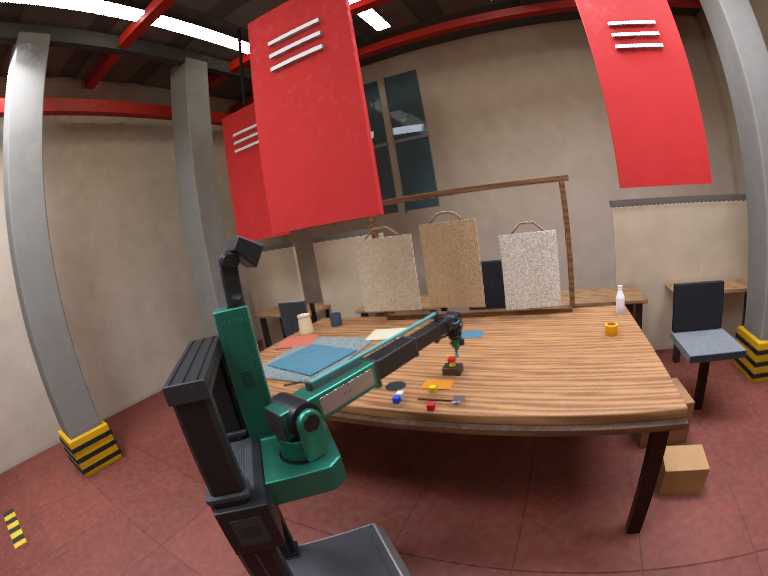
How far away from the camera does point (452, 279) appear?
2509 millimetres

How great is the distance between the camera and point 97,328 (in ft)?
10.55

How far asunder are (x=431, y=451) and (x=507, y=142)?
3.94m

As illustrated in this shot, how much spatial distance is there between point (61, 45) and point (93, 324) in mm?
2930

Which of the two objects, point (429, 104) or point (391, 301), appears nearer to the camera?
point (391, 301)

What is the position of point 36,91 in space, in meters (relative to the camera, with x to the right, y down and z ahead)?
(-2.872, -1.624, 1.736)

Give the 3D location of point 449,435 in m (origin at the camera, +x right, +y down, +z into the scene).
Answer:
(0.462, 1.040, 2.423)

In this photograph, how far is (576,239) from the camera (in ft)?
14.27

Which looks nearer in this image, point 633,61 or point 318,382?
point 318,382

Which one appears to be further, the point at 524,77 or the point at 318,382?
the point at 524,77

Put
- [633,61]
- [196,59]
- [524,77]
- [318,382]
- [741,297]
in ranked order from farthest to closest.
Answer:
[524,77]
[196,59]
[741,297]
[633,61]
[318,382]

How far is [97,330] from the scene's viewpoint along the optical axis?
3.21 metres

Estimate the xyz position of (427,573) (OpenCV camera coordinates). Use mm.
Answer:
(196, 1289, 1302)

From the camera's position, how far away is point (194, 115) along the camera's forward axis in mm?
3375

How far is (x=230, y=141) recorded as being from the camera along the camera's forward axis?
343.0cm

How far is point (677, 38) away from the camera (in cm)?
148.6

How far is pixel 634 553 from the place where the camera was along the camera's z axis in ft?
3.48

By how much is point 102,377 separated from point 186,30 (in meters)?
3.83

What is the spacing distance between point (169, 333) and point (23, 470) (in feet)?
8.37

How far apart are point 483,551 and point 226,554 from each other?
1.32 m

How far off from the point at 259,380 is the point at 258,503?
0.42 meters

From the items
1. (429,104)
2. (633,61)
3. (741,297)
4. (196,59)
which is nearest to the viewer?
(633,61)

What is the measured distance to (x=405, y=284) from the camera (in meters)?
2.64
